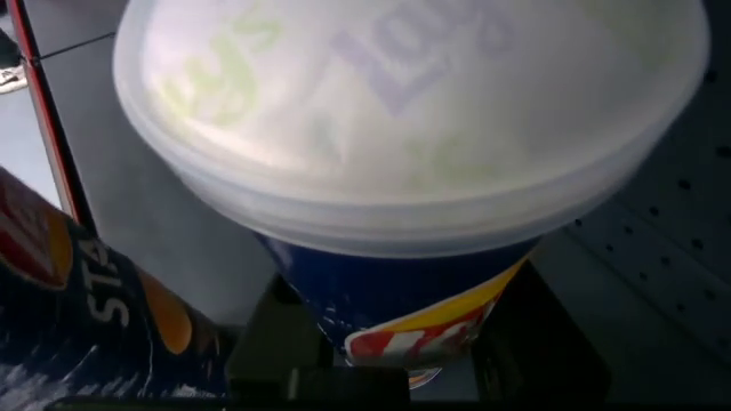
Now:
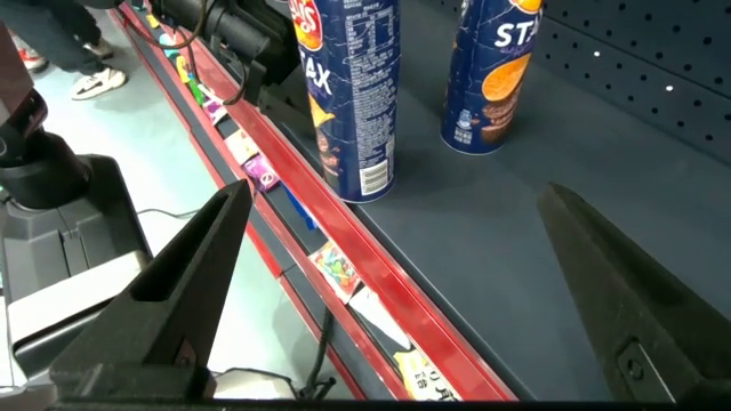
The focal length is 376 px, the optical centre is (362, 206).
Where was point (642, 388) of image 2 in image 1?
on the gripper
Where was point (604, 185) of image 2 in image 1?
out of view
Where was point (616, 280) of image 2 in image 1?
on the gripper
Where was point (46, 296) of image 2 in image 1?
out of view
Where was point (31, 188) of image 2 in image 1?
out of view
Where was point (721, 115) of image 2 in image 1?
out of view
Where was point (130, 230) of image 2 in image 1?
out of view
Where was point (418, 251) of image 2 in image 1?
out of view
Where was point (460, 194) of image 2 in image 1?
out of view
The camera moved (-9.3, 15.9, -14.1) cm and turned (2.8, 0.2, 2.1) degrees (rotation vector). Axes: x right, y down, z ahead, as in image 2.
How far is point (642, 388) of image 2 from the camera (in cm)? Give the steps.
In image 1: it moves with the camera, so can't triangulate
Estimated depth ~ 7.5 cm
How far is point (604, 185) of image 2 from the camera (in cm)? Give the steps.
In image 1: out of view, so can't triangulate
Estimated depth ~ 30.9 cm
